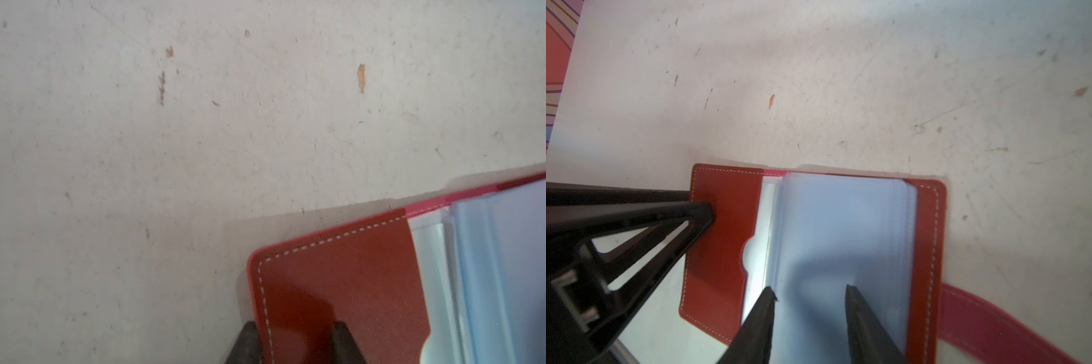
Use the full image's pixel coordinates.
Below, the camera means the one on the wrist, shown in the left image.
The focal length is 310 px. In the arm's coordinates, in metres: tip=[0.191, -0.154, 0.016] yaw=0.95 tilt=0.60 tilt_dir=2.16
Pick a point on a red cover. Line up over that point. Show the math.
Red cover: pixel (367, 277)
Where the gripper would land: (290, 341)
Gap right in the picture ≈ 0.026 m
Gap up in the picture ≈ 0.016 m
Picture right, in the arm's axes = (cos(yaw), sin(yaw)) = (cos(0.95), sin(0.95)) = (0.582, 0.813)
Picture up, in the arm's axes = (-sin(yaw), cos(yaw)) = (-0.813, 0.582)
Move = gap right · picture right + gap up · picture up = 0.026 · (0.582, 0.813) + 0.016 · (-0.813, 0.582) = (0.002, 0.030) m
New position = tip + move = (0.191, -0.154) + (0.002, 0.030) = (0.193, -0.124) m
Distance to move = √(0.002² + 0.030²) = 0.030 m
Already lined up (within 0.02 m)? 0.030 ≥ 0.02, so no
